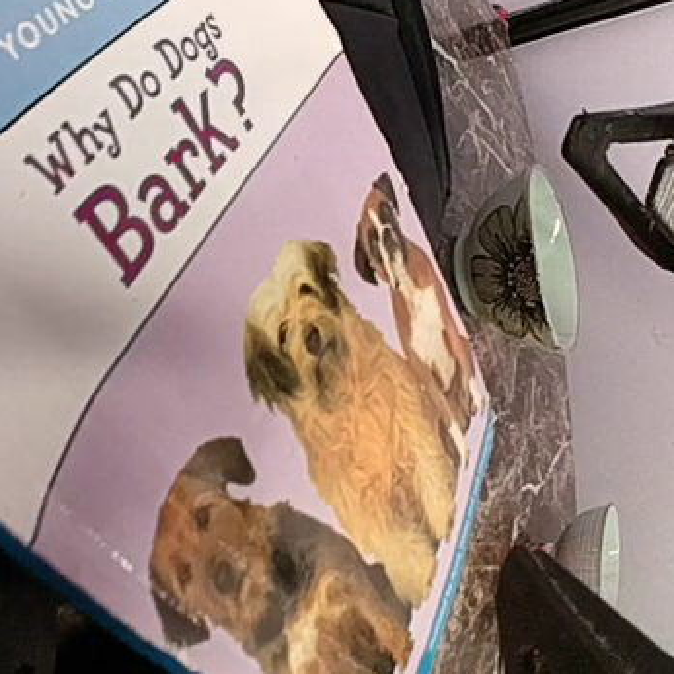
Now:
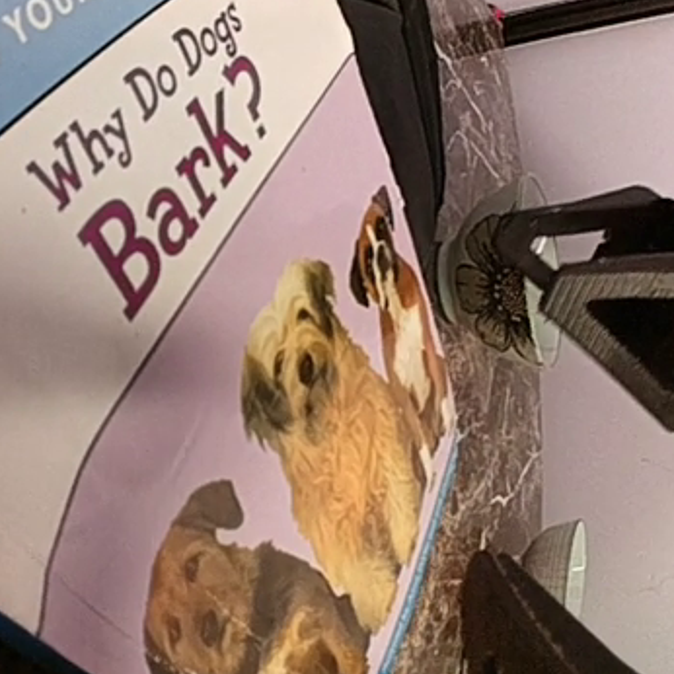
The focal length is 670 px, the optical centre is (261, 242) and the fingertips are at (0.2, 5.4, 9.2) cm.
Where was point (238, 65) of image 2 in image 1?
[221, 67]
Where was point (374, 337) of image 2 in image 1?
[387, 315]
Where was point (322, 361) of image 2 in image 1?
[330, 334]
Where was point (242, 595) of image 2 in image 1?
[260, 550]
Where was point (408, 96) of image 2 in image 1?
[407, 92]
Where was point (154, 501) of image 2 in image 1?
[159, 450]
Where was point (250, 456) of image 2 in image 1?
[258, 418]
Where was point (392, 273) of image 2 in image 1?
[401, 255]
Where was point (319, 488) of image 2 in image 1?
[338, 455]
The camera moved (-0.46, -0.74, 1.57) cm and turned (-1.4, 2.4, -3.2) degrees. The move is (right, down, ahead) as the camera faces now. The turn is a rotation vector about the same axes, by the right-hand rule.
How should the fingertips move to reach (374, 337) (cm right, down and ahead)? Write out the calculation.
Match in image 1: (387, 315)
Lens distortion: small
Without the rotation = (387, 315) rotated by (1.4, -2.4, 3.2) degrees = (354, 304)
Shift in y = 304 − 337 = -33 px
Pixels from centre = 304 − 242 = 62 px
Depth = (focal length × move down − pixels from centre × move ahead) / shift = (670 × (-0.74) − 62 × 1.57) / (-33) = (-495.8 − 97.34) / (-33) = -593.14 / (-33) = 18.0 cm
Right of the camera = (x − centre x) × depth / focal length = (374 − 261) × 18.0 / 670 = 3.0 cm
Down from the camera = (y − centre y) × depth / focal length = (337 − 242) × 18.0 / 670 = 2.6 cm
Offset = (right, down, depth) − fingertips = (3.0, 2.6, 18.0) − (0.2, 5.4, 9.2) = (2.8, -2.8, 8.8) cm
Between the fingers? no
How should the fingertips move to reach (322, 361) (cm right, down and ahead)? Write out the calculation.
Match in image 1: (330, 334)
Lens distortion: small
Without the rotation = (330, 334) rotated by (1.4, -2.4, 3.2) degrees = (297, 320)
Shift in y = 320 − 361 = -41 px
Pixels from centre = 320 − 242 = 78 px
Depth = (focal length × move down − pixels from centre × move ahead) / shift = (670 × (-0.74) − 78 × 1.57) / (-41) = (-495.8 − 122.46) / (-41) = -618.26 / (-41) = 15.1 cm
Right of the camera = (x − centre x) × depth / focal length = (322 − 261) × 15.1 / 670 = 1.4 cm
Down from the camera = (y − centre y) × depth / focal length = (361 − 242) × 15.1 / 670 = 2.7 cm
Offset = (right, down, depth) − fingertips = (1.4, 2.7, 15.1) − (0.2, 5.4, 9.2) = (1.2, -2.7, 5.9) cm
Between the fingers? no
